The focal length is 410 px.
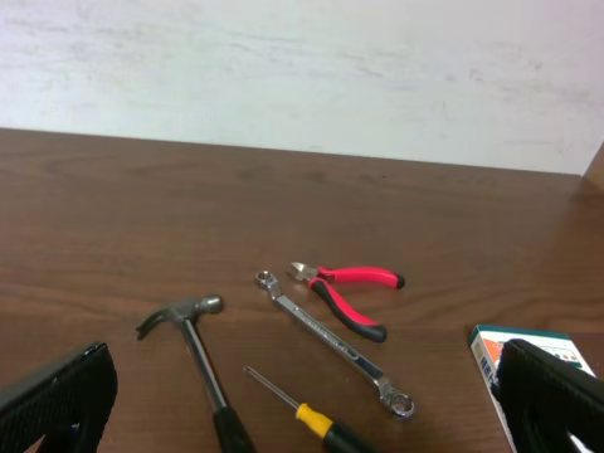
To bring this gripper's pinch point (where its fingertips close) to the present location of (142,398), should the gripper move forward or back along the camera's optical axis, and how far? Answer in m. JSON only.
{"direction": "forward", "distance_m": 0.165}

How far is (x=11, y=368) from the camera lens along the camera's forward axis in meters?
0.27

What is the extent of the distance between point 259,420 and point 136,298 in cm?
14.5

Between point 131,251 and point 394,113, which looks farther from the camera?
point 394,113

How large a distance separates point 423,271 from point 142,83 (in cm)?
42.5

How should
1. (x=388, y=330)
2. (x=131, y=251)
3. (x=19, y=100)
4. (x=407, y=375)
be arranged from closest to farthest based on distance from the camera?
(x=407, y=375) → (x=388, y=330) → (x=131, y=251) → (x=19, y=100)

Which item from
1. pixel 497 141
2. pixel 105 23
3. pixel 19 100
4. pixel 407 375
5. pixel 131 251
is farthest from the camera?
pixel 497 141

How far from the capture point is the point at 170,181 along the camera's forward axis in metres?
0.49

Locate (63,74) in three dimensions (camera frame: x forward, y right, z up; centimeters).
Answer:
(52.4, -31.0, 19.8)

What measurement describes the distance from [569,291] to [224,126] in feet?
1.51

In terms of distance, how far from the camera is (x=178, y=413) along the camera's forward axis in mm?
255

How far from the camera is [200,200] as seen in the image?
0.47 m

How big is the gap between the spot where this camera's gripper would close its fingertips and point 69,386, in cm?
4.7

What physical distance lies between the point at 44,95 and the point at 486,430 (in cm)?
62.1

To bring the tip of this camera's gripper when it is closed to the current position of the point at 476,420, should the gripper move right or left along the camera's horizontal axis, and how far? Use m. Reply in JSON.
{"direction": "right", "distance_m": 0.119}

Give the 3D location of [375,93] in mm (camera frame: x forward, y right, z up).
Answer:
(563, 102, 183)

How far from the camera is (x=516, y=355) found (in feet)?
0.29

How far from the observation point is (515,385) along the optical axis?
0.09 meters

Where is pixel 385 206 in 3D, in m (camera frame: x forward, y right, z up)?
(0.506, 0.103, 0.024)

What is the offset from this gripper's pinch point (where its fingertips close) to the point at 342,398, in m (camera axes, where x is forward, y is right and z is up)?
(0.183, 0.029, -0.082)

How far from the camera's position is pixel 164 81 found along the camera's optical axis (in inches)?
21.08

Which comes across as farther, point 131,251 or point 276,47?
point 276,47

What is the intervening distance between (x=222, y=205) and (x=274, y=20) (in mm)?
241

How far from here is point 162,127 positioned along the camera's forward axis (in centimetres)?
57.1

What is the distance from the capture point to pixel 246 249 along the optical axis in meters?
0.40

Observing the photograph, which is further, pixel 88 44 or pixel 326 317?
pixel 88 44

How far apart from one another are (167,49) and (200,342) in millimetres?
389
